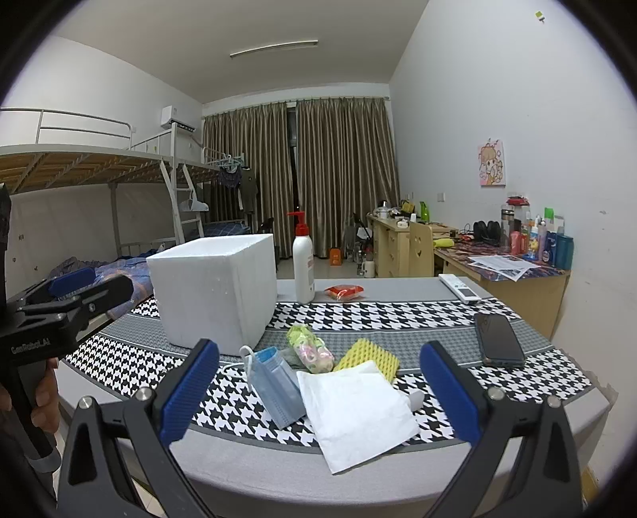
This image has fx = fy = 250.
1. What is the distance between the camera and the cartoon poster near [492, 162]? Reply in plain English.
The camera's distance to the cartoon poster near [492, 162] comes out to 1.19 m.
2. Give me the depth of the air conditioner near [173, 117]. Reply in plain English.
The air conditioner near [173, 117] lies at roughly 2.57 m from the camera.
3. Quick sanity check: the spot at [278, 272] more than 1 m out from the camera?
yes
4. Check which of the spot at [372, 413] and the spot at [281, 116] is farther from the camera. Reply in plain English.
Comparing the spot at [281, 116] and the spot at [372, 413], the more distant object is the spot at [281, 116].
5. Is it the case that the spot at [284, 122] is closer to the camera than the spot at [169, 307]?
no
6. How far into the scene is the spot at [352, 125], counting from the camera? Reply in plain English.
From the lens, the spot at [352, 125] is about 3.50 m away.
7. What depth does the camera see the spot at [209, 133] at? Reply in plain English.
The depth at the spot at [209, 133] is 3.65 m.
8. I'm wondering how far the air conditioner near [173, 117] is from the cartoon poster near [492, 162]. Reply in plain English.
A string stretched from the cartoon poster near [492, 162] to the air conditioner near [173, 117] would measure 3.86 m.
